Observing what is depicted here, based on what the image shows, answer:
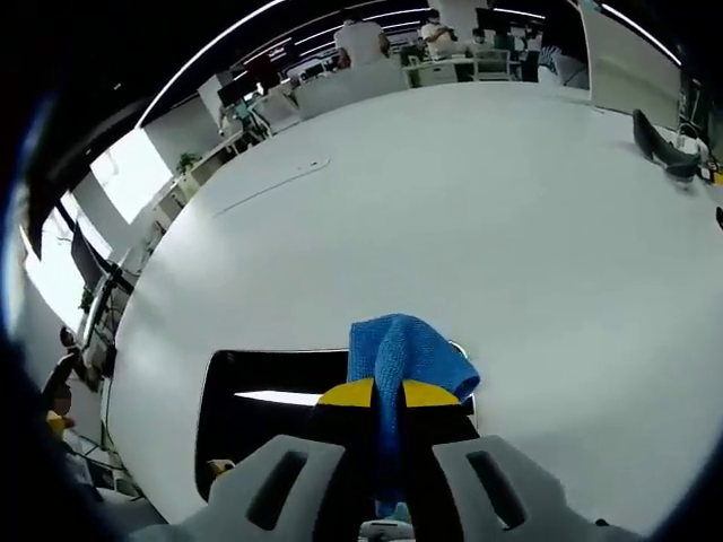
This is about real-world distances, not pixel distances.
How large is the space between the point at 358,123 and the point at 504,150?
36.0 cm

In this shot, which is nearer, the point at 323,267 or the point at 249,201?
the point at 323,267

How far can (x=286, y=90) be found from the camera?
4.849ft

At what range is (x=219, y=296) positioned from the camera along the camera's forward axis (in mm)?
239

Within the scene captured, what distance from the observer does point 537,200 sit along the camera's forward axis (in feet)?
0.624

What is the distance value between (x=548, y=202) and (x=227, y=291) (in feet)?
1.189

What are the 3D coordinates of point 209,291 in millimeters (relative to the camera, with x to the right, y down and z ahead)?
(-210, 21, 252)

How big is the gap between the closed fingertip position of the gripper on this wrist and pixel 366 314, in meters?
0.054

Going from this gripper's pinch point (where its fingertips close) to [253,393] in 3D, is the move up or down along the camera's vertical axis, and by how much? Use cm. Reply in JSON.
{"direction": "down", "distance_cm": 3.6}

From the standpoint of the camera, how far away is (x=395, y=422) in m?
0.084

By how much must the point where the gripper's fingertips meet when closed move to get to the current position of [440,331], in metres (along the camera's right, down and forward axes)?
(0.032, -0.019, 0.020)

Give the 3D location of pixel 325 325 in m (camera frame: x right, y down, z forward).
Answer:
(-0.036, 0.038, 0.176)

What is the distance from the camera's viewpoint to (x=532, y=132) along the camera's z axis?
0.916 feet

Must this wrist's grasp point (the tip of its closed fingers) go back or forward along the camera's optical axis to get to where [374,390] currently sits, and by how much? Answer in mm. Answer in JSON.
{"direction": "back", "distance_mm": 30}

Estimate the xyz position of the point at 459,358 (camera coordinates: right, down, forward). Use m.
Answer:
(0.044, 0.043, 0.113)

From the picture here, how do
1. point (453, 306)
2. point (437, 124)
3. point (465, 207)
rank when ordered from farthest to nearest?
point (437, 124)
point (465, 207)
point (453, 306)

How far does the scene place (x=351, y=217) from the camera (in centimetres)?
24.8

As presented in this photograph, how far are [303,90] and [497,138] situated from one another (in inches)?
37.65

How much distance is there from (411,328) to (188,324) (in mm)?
281

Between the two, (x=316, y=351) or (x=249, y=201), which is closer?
(x=316, y=351)

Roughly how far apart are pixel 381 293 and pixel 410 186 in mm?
140

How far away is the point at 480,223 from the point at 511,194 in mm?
59

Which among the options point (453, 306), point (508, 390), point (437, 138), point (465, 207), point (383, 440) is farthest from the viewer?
point (437, 138)

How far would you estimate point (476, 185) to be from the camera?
226 millimetres

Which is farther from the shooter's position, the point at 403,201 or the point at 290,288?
the point at 403,201

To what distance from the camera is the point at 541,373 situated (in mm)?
109

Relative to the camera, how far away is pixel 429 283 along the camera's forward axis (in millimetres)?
172
